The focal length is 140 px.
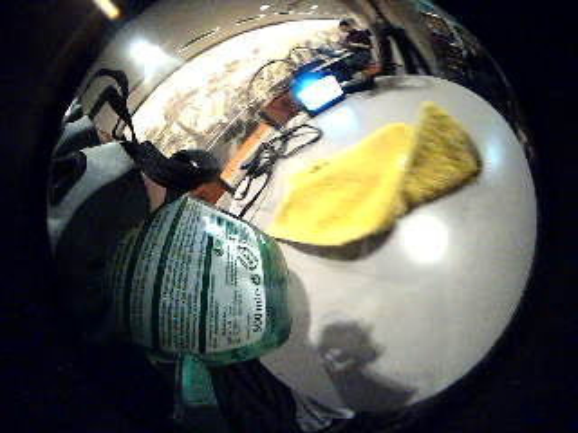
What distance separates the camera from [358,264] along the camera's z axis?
121mm

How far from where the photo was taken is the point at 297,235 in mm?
156

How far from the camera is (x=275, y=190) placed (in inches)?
11.45

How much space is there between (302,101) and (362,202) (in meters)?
0.41

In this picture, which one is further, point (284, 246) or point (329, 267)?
point (284, 246)

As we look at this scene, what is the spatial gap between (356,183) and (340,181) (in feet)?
0.06

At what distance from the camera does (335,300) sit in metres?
0.12

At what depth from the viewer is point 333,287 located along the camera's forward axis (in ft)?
0.40

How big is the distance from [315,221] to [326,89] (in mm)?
425

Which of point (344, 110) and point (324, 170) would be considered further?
point (344, 110)

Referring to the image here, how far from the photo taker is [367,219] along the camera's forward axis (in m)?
0.10

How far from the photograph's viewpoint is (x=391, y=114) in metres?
0.19

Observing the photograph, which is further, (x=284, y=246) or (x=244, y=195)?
(x=244, y=195)

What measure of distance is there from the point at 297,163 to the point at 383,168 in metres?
0.20

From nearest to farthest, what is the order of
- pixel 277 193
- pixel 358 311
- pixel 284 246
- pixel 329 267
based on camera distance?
pixel 358 311 < pixel 329 267 < pixel 284 246 < pixel 277 193

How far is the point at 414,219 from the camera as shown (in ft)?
0.35

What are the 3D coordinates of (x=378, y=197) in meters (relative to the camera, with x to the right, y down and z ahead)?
(0.073, -0.009, 0.105)

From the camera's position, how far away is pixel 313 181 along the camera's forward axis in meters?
0.15

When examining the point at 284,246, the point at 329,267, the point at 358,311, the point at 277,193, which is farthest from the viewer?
the point at 277,193

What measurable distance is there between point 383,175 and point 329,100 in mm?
394

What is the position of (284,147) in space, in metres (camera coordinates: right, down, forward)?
(-0.026, -0.176, 0.369)

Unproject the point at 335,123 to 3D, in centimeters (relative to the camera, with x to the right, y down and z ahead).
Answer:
(10.0, -20.5, 28.7)

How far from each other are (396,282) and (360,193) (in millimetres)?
89
